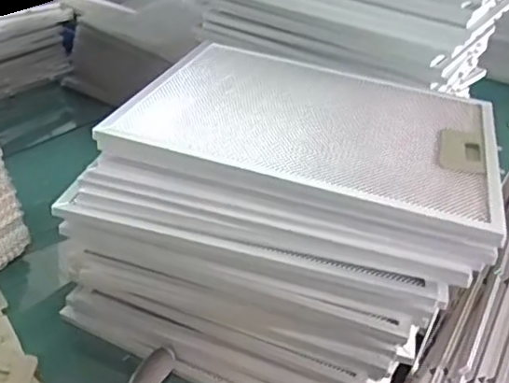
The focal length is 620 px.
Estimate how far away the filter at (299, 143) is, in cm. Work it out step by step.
Edge pixels: (91, 130), (506, 226)
True size ≈ 43.5 cm
Size in the image = √((506 - 91)² + (226 - 130)²) = 426 px
Distance = focal length · true size / size in the image = 620 · 43.5 / 426 = 63.3 cm
